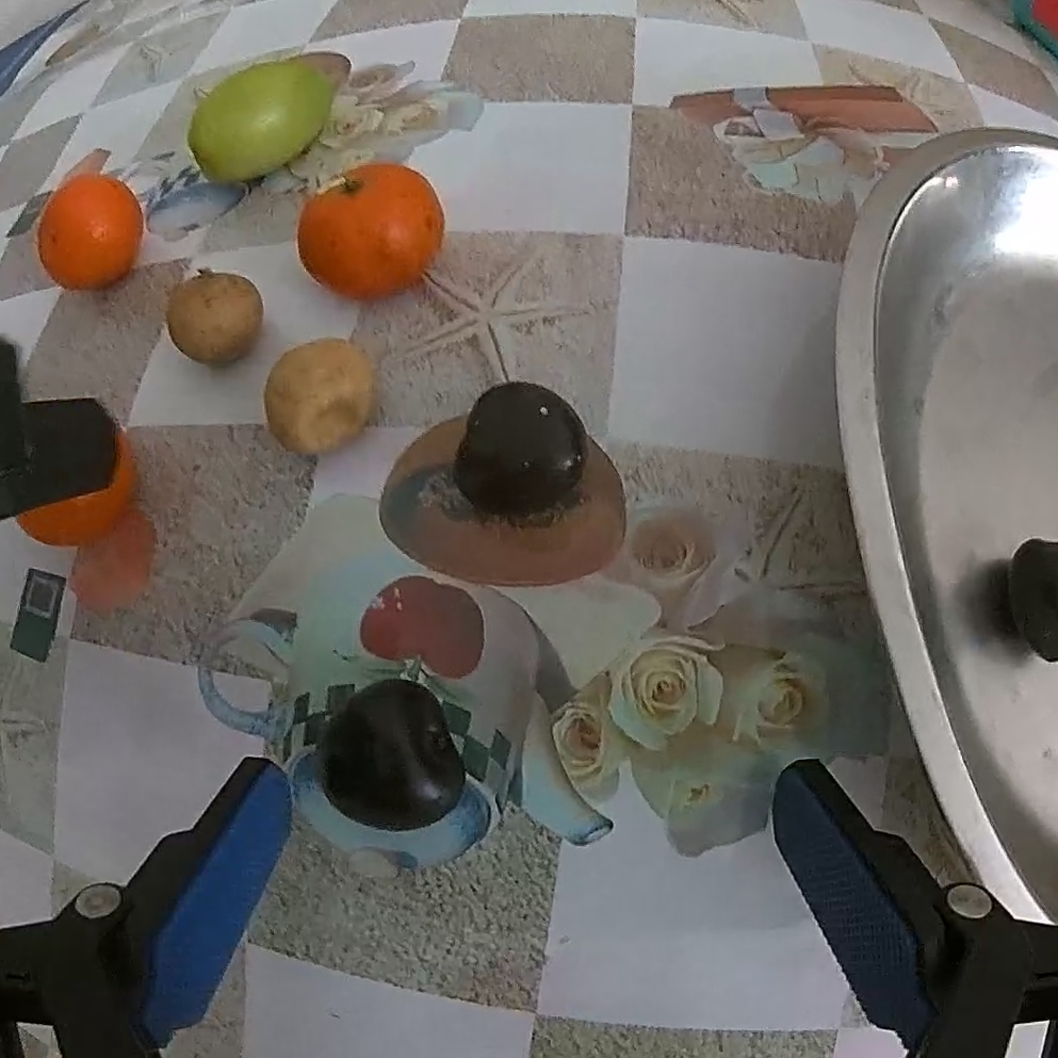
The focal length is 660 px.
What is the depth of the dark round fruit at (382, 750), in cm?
12.0
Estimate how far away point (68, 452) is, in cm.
9.0
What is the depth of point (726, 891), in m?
0.118
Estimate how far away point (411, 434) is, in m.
0.146
